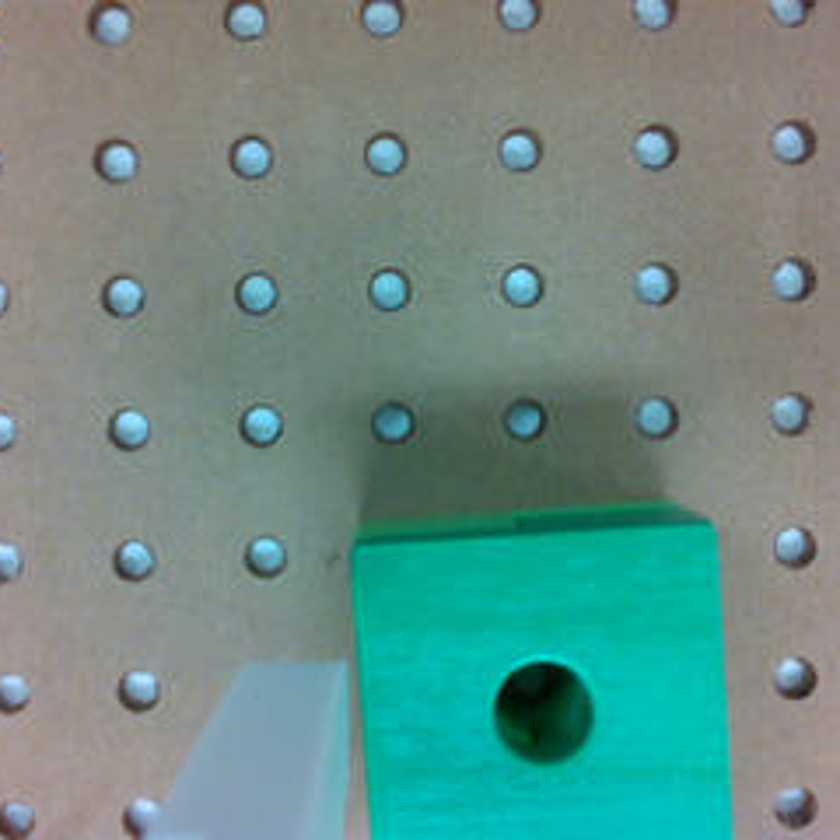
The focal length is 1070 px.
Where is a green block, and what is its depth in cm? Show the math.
Location: (544, 652)
Opposite edges: (362, 687), (722, 669)
Size in pixels = sqrt((722 - 362)**2 + (687 - 669)**2) = 360 px
Real size ~ 5.7 cm
Depth = focal length * real size / size in pixels = 1070 * 5.7 / 360 = 16.9 cm
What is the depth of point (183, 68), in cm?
20.1
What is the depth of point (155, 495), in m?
0.206
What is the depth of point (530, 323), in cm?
20.3
